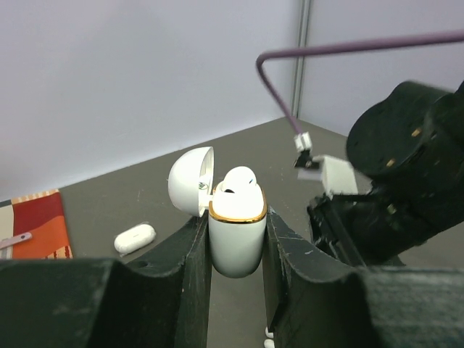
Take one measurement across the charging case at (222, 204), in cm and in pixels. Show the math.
Actual span ≈ 5.7 cm
Opposite edges: (188, 152), (260, 261)
Apparent span = √((260 − 188)² + (261 − 152)²) = 131 px
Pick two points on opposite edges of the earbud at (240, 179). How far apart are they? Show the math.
Actual span ≈ 1.4 cm
Opposite edges: (224, 179), (255, 179)
Apparent span = 255 − 224 = 31 px
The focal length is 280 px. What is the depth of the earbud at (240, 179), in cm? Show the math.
Distance from the camera = focal length × actual span / apparent span = 280 × 1.4 / 31 = 12.6 cm
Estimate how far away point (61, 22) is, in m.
0.538
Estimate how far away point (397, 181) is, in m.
0.176
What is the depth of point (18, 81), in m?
0.534
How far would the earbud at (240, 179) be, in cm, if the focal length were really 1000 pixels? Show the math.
Distance from the camera = focal length × actual span / apparent span = 1000 × 1.4 / 31 = 45.2 cm
